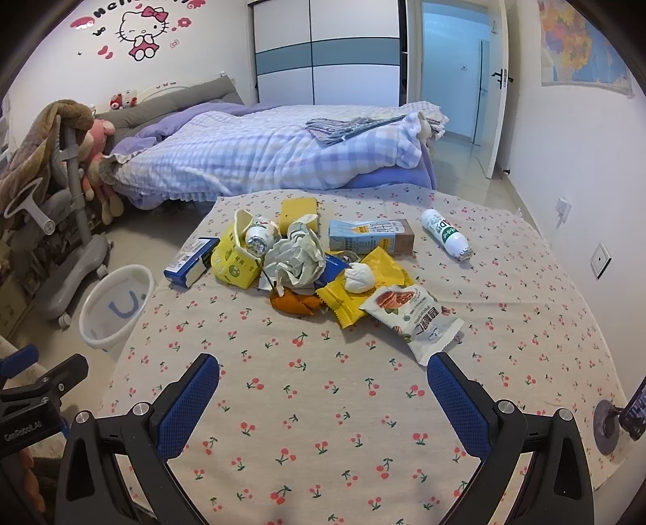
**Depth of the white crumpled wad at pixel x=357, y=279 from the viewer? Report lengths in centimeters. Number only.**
27.2

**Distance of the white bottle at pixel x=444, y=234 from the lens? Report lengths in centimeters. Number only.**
34.8

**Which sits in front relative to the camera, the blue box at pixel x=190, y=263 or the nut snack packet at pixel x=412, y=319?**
nut snack packet

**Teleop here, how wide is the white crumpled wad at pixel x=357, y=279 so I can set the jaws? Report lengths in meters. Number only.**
0.034

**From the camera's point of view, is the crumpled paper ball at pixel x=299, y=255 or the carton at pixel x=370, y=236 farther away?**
carton

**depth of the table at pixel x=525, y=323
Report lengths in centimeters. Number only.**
25.3

